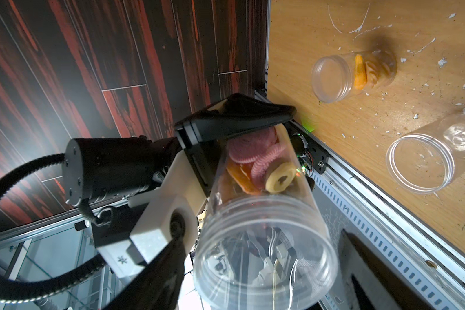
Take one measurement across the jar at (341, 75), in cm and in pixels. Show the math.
Real span ~ 14.3 cm
Endpoints: (311, 82), (396, 65)
Span in pixels = sqrt((396 - 311)**2 + (82 - 65)**2) = 87 px
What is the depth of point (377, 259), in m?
0.08
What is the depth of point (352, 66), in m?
0.28
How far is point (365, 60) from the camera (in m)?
0.31
